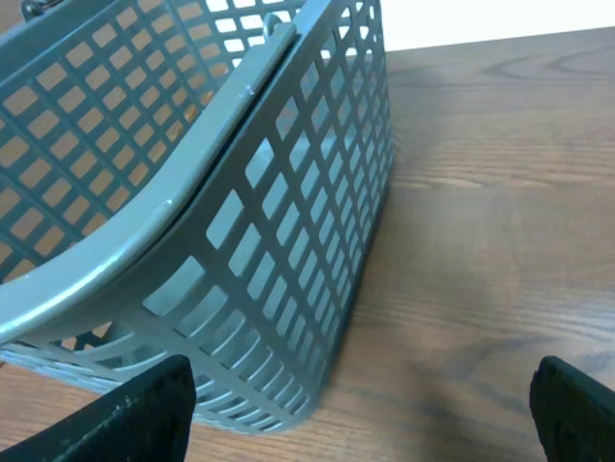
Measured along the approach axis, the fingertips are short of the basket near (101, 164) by 32.1 cm.
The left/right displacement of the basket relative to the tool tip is 25.3 cm left.
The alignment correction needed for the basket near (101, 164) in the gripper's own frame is 25.3 cm left and 4.7 cm down.
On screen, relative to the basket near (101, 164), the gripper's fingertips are lower.
